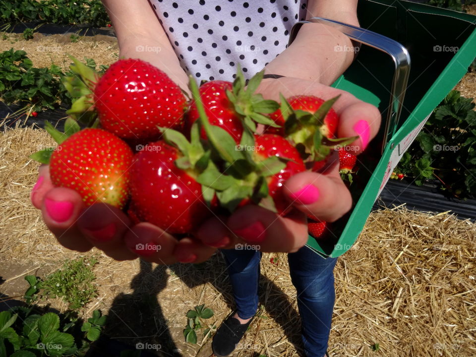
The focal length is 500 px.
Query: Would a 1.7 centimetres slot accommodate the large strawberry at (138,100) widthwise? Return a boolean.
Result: false
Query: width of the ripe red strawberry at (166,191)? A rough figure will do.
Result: 5 centimetres
